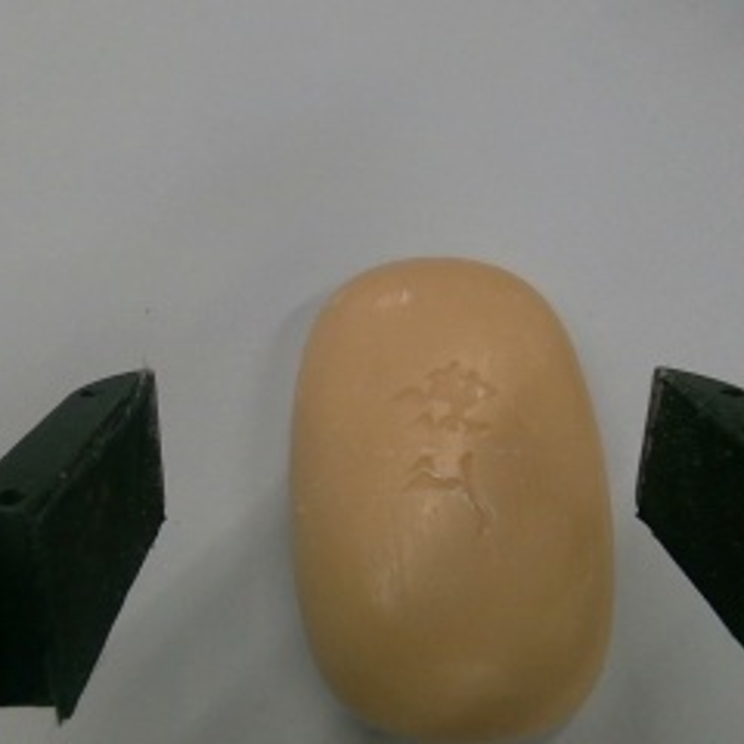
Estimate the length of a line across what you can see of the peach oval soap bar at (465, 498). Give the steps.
Actual size ≈ 5.6 cm
Opposite edges: (294, 511), (606, 489)
Size in the image = √((606 − 294)² + (511 − 489)²) = 313 px
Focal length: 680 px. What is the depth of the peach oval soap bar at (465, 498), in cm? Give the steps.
Depth = focal length × actual size ÷ size in the image = 680 × 5.6 ÷ 313 = 12.2 cm
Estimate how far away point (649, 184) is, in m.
0.174
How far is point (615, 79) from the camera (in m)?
0.191
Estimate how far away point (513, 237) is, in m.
0.168
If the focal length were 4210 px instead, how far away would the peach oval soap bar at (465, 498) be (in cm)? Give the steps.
Depth = focal length × actual size ÷ size in the image = 4210 × 5.6 ÷ 313 = 75.3 cm
